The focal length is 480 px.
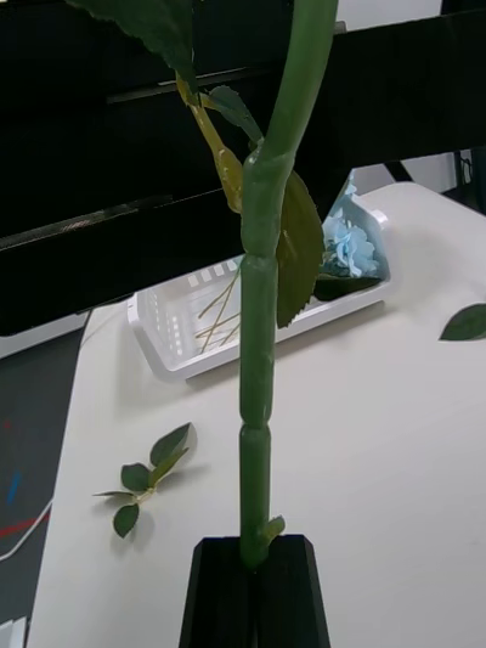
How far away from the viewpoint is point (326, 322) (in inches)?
26.87

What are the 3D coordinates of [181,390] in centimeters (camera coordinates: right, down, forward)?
(-8.5, 9.2, 66.5)

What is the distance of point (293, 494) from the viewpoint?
1.559 feet

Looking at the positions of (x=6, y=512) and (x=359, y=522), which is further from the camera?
(x=6, y=512)

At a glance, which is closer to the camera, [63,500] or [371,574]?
[371,574]

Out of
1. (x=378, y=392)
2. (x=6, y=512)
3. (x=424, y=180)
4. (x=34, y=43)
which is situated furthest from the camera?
(x=424, y=180)

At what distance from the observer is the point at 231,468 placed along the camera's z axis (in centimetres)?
52.6

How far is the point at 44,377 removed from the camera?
222.4 cm

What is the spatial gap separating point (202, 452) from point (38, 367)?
1.98m

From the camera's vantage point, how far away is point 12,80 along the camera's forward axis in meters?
0.10

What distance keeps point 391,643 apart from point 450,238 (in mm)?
592

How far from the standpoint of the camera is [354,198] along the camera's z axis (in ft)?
2.29

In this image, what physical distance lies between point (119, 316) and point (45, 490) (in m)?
1.02

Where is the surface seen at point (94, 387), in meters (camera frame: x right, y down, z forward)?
(-0.231, 0.098, 0.745)

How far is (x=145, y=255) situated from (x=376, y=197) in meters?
0.93

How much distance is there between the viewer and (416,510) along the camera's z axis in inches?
16.58

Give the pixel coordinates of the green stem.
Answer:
[256, 409]

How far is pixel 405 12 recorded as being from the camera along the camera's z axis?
1912 mm
